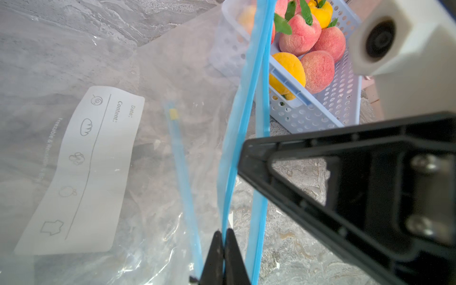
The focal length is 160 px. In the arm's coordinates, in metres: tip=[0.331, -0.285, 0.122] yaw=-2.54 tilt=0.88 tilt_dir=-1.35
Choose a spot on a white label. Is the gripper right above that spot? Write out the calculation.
White label: pixel (72, 225)
Going straight down, the gripper lands at: (186, 220)
Offset right in the picture ~ -0.105 m
Offset up in the picture ~ -0.001 m
Picture right, in the arm's axes = (cos(yaw), sin(yaw)) = (cos(-2.54), sin(-2.54)) = (-0.824, -0.566)
Picture up, in the arm's axes = (-sin(yaw), cos(yaw)) = (0.566, -0.824)
Move = offset right * picture right + offset up * picture up = -0.105 * (-0.824, -0.566) + (-0.001) * (0.566, -0.824) = (0.086, 0.060) m
Goal = tip + move = (0.331, -0.285) + (0.086, 0.060) = (0.417, -0.225) m
Distance to move = sqrt(0.086**2 + 0.060**2) = 0.105 m
Lined up (within 0.02 m)? 0.105 >= 0.02, so no
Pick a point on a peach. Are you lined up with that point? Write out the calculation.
Peach: pixel (317, 61)
Going straight down, the gripper lands at: (186, 220)
Offset right in the picture ~ 0.194 m
Offset up in the picture ~ 0.235 m
Picture right, in the arm's axes = (cos(yaw), sin(yaw)) = (cos(-2.54), sin(-2.54)) = (-0.824, -0.566)
Picture up, in the arm's axes = (-sin(yaw), cos(yaw)) = (0.566, -0.824)
Move = offset right * picture right + offset up * picture up = 0.194 * (-0.824, -0.566) + 0.235 * (0.566, -0.824) = (-0.027, -0.303) m
Goal = tip + move = (0.331, -0.285) + (-0.027, -0.303) = (0.304, -0.588) m
Distance to move = sqrt((-0.027)**2 + (-0.303)**2) = 0.304 m
Lined up (within 0.02 m)? 0.304 >= 0.02, so no
